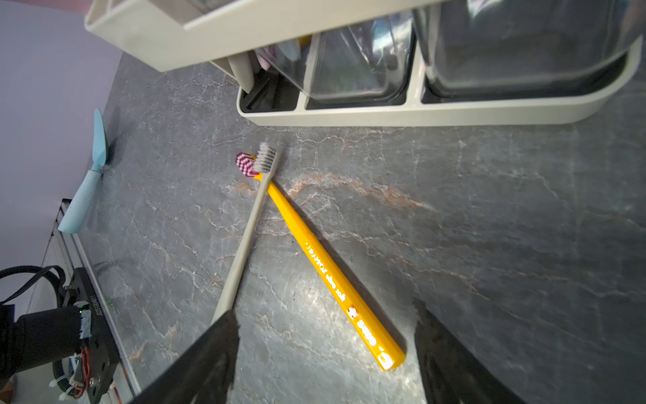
Are my fingertips within 10 cm of the yellow brush at (314, 251)?
Answer: Yes
Quick one: lateral offset from the jaws to the grey brush at (245, 241) in cm? Reply in plain English.
Answer: 6.6 cm to the left, more or less.
How far should I advance the hand so its fingertips are level with the grey brush at (245, 241) in cm? Reply in plain English.
Answer: Estimated 8.7 cm.
